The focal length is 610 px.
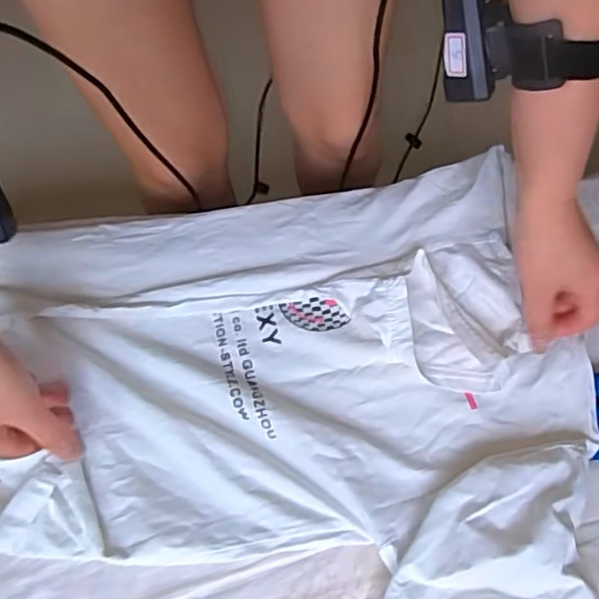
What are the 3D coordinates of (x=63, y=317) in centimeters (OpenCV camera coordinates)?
(-19.3, 1.7, 53.4)

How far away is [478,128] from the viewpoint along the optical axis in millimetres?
998

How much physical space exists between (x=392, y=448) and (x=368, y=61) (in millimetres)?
352

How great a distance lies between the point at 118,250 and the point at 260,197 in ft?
1.296

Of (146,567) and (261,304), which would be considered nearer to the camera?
(146,567)

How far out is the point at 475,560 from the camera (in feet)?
1.250

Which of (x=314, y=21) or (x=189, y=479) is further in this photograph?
(x=314, y=21)

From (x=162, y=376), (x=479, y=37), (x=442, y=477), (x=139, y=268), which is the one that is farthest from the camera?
(x=139, y=268)

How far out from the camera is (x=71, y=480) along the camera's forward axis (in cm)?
46.9

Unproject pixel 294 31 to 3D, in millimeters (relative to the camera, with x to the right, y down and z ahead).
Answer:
(-1, -245, 574)

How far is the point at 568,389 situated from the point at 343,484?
0.184 m

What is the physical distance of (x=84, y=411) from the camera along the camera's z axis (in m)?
0.505

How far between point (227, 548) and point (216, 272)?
0.740 ft

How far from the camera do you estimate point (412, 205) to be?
1.721ft

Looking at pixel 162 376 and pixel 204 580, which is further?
pixel 162 376

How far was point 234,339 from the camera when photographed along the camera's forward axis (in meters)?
0.513

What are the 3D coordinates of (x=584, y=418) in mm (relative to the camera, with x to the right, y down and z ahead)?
(213, 89, 426)

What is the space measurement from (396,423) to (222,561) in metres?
0.161

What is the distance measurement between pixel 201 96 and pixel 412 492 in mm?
417

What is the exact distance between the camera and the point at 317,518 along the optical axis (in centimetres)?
43.7

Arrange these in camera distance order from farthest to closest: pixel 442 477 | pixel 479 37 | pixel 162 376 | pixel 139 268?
pixel 139 268 → pixel 162 376 → pixel 442 477 → pixel 479 37

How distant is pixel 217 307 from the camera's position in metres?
0.522

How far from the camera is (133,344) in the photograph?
1.686 feet
